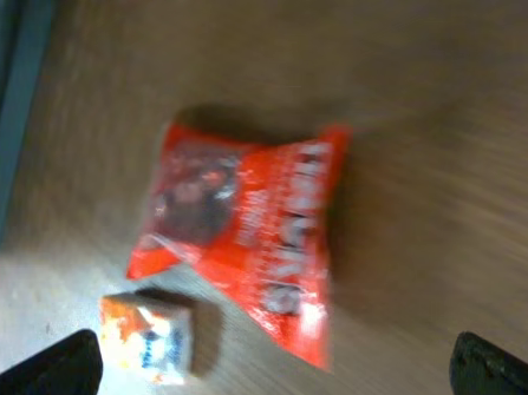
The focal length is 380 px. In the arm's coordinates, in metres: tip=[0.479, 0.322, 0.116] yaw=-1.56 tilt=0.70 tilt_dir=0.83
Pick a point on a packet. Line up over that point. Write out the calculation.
Packet: at (239, 196)
Going straight down, the gripper lands at: (397, 286)
Offset right in the picture ~ -0.073 m
Offset up in the picture ~ 0.045 m
Picture right, in the arm's axes = (cos(yaw), sin(yaw)) = (cos(-1.56), sin(-1.56)) = (0.011, -1.000)
Picture up, in the arm's axes = (-sin(yaw), cos(yaw)) = (1.000, 0.011)
Move = offset right * picture right + offset up * picture up = -0.073 * (0.011, -1.000) + 0.045 * (1.000, 0.011) = (0.044, 0.073) m
New position = tip + move = (0.479, 0.322) + (0.044, 0.073) = (0.523, 0.395) m
Distance to move = sqrt(0.044**2 + 0.073**2) = 0.085 m
Lined up before the move (within 0.02 m)? 0.085 >= 0.02, so no
